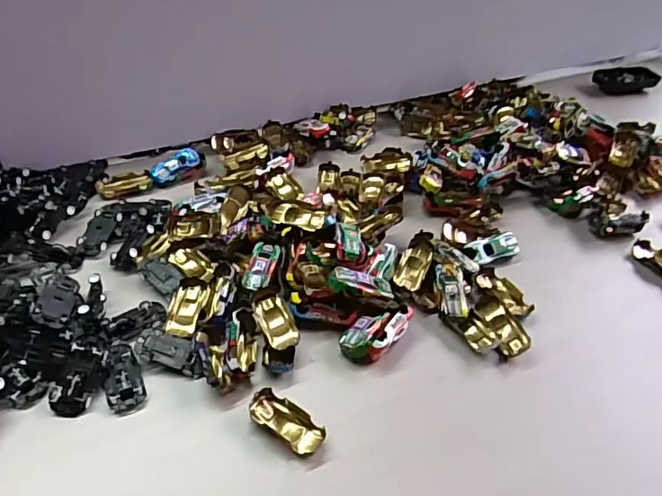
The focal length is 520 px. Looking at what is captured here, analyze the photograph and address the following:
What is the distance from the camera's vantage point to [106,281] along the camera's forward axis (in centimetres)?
50.7

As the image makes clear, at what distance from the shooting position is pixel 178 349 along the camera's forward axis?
44.5 cm

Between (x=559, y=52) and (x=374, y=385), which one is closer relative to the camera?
(x=374, y=385)

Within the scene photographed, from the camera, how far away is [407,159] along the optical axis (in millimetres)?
642

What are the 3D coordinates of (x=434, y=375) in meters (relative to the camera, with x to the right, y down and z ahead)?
(0.091, 0.112, 0.457)

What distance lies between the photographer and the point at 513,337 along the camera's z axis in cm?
48.4

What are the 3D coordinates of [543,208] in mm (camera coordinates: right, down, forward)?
(260, -49, 645)

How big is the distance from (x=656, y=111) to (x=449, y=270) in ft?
2.592

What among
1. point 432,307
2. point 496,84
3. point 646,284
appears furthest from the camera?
point 496,84

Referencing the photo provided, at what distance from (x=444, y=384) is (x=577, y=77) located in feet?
2.279

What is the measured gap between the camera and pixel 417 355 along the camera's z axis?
1.526 feet

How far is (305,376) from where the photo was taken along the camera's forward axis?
0.447m

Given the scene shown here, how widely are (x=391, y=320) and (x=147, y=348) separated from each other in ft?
0.703

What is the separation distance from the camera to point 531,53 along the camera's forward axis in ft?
3.491

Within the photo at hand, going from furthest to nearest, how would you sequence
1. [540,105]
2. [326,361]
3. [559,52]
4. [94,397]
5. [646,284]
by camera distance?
[559,52], [540,105], [646,284], [326,361], [94,397]

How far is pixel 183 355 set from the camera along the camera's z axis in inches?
17.42

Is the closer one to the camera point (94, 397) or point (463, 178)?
point (94, 397)

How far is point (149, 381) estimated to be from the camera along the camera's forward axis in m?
0.428

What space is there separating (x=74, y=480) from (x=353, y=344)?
240mm

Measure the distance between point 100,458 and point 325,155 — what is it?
1.500 feet

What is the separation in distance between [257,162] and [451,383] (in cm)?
35.7

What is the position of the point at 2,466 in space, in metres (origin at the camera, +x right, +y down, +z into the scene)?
(-0.242, 0.162, 0.368)

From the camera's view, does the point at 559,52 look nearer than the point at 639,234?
No
